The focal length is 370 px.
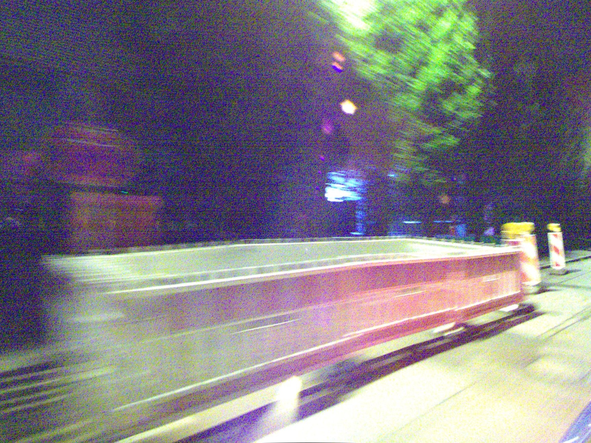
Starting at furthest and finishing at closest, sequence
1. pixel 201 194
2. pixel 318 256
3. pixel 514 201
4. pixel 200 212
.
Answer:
pixel 514 201, pixel 200 212, pixel 201 194, pixel 318 256

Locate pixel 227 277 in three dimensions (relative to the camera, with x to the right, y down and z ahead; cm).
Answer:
(-148, 117, 805)

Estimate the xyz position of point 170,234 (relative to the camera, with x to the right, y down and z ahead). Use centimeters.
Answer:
(-703, 73, 2097)

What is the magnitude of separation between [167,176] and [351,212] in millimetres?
6631

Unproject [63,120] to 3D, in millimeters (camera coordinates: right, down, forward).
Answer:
(-9471, -3989, 15286)

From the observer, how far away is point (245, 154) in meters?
7.49

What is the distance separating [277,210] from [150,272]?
4.38 metres

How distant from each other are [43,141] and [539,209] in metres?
26.0

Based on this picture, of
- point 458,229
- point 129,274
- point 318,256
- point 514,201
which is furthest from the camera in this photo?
point 458,229

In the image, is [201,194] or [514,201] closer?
[201,194]

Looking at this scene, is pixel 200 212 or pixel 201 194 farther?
pixel 200 212

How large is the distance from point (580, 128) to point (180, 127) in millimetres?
19715

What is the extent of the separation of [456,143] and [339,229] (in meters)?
15.4

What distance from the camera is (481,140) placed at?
487 inches

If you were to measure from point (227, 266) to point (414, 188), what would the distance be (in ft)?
25.2

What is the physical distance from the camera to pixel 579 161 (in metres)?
18.4

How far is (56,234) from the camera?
18484 millimetres

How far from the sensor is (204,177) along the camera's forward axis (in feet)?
26.1

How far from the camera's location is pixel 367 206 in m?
11.4

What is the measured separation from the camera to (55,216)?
1851cm

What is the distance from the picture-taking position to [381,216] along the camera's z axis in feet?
39.3

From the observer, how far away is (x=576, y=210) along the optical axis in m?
21.9
